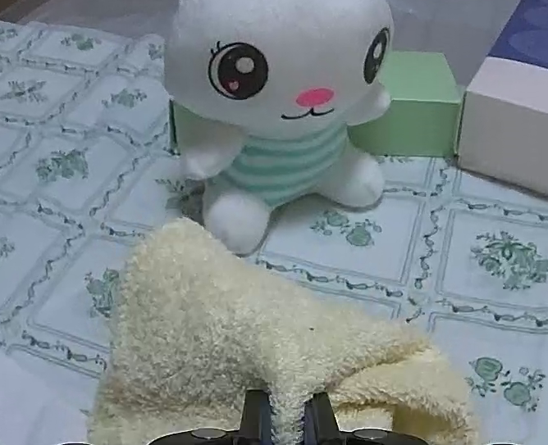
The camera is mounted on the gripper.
- point [20, 165] z-depth: 40.4 centimetres
- point [384, 244] z-depth: 34.1 centimetres
- point [493, 385] z-depth: 26.8 centimetres
- point [171, 262] z-depth: 16.8 centimetres
- point [136, 238] z-depth: 35.0 centimetres
- point [282, 357] z-depth: 14.1 centimetres
